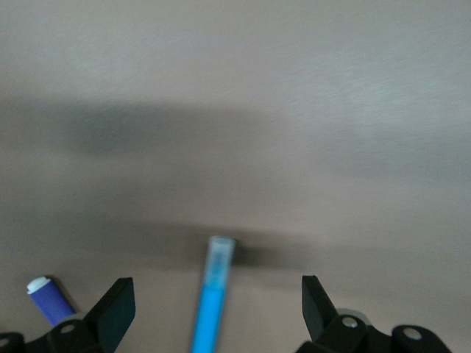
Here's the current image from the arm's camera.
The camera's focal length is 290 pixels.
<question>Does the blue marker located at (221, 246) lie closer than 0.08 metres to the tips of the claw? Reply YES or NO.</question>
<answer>YES</answer>
